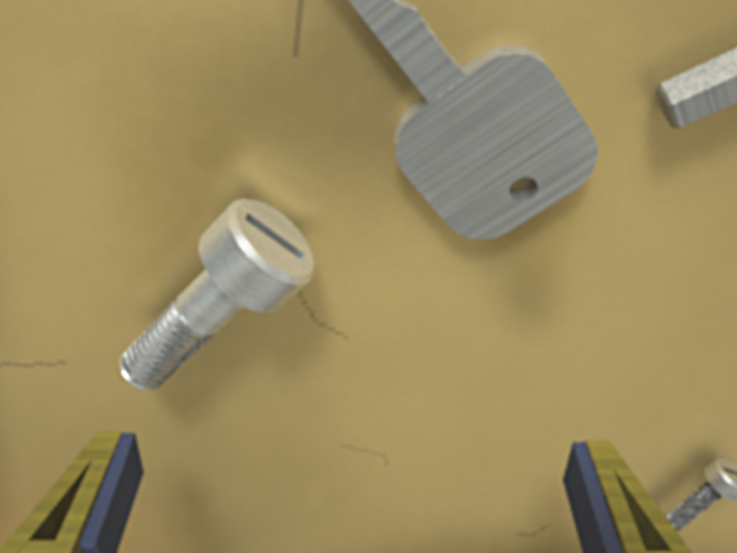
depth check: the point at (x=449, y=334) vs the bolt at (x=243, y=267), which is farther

The point at (x=449, y=334)

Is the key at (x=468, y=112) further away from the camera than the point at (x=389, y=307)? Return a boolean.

False

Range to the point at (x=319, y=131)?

9.9 cm

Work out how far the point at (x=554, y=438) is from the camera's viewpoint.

13.7 cm

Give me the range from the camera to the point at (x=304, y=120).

9.8 cm

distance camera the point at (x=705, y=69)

9.1 cm

